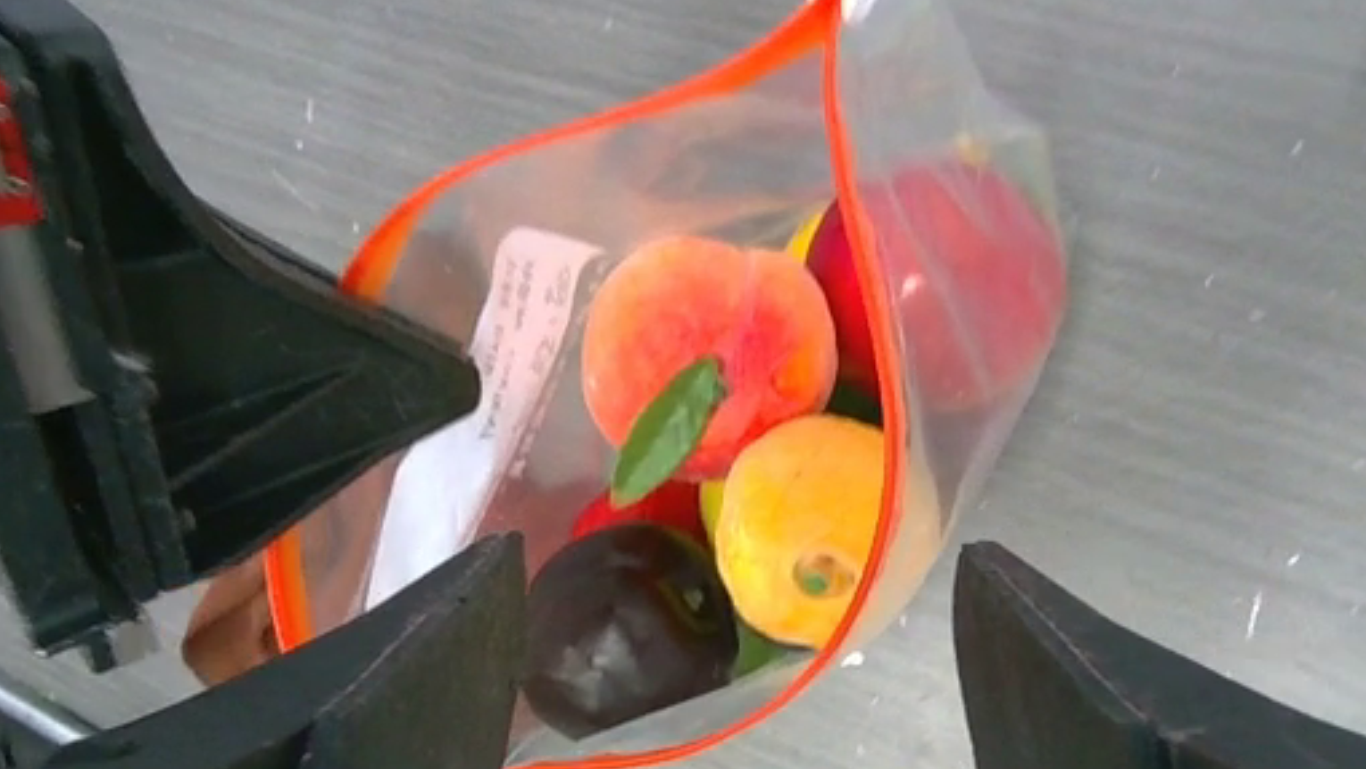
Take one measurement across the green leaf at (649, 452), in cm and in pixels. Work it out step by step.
True span ~ 4.6 cm
Opposite edges: (612, 499), (718, 368)
Span in pixels = sqrt((718 - 612)**2 + (499 - 368)**2) = 169 px
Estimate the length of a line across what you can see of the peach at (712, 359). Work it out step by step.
True span ~ 6.8 cm
Opposite edges: (582, 359), (834, 359)
Span in pixels = 834 - 582 = 252 px
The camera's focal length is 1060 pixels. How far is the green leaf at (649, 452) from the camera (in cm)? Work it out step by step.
Distance from the camera = focal length * true span / span in pixels = 1060 * 4.6 / 169 = 28.9 cm
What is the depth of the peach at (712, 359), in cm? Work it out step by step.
Distance from the camera = focal length * true span / span in pixels = 1060 * 6.8 / 252 = 28.6 cm
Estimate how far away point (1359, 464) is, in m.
0.379
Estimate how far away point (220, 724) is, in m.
0.081
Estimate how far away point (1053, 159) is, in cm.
41.5
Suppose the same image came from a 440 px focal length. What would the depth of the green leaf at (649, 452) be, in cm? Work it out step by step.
Distance from the camera = focal length * true span / span in pixels = 440 * 4.6 / 169 = 12.0 cm
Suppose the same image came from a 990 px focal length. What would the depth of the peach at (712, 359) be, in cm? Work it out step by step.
Distance from the camera = focal length * true span / span in pixels = 990 * 6.8 / 252 = 26.7 cm
